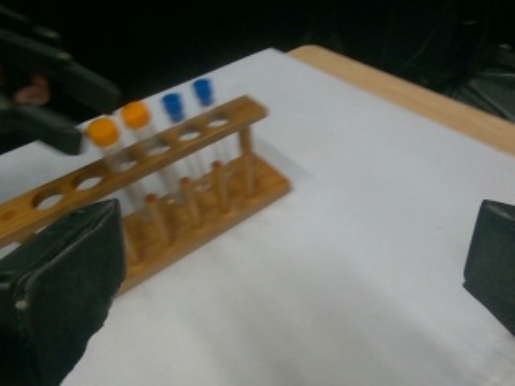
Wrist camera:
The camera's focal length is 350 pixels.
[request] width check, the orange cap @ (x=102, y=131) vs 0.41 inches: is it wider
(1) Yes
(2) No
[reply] 1
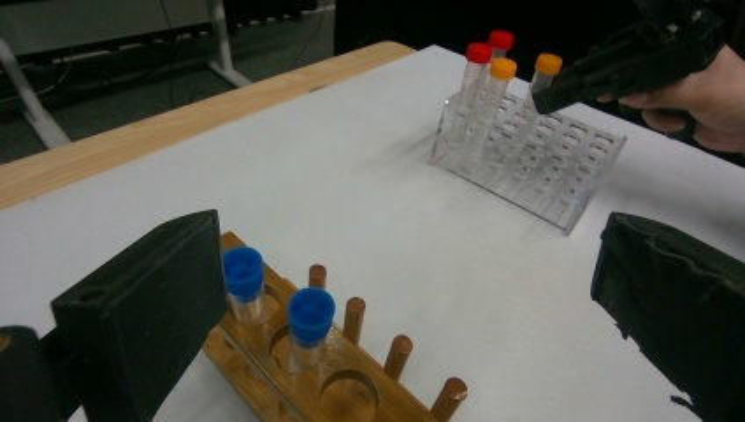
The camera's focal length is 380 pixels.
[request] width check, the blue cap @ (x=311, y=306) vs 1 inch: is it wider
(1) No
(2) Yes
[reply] 1
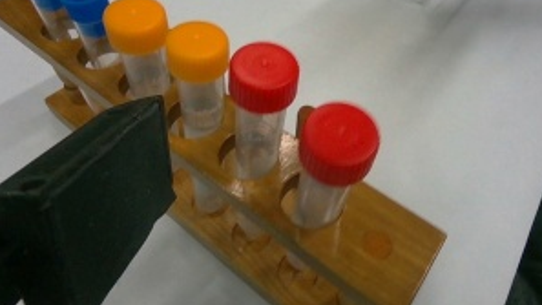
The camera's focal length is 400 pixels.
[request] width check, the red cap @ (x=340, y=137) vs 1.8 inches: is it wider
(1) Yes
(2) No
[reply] 2
